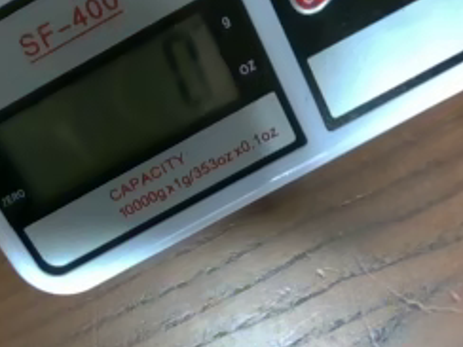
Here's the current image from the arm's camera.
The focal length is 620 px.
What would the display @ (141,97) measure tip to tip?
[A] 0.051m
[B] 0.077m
A
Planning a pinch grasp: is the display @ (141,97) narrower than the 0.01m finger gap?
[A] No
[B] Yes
A
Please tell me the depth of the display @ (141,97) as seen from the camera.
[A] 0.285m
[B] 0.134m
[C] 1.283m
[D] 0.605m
B
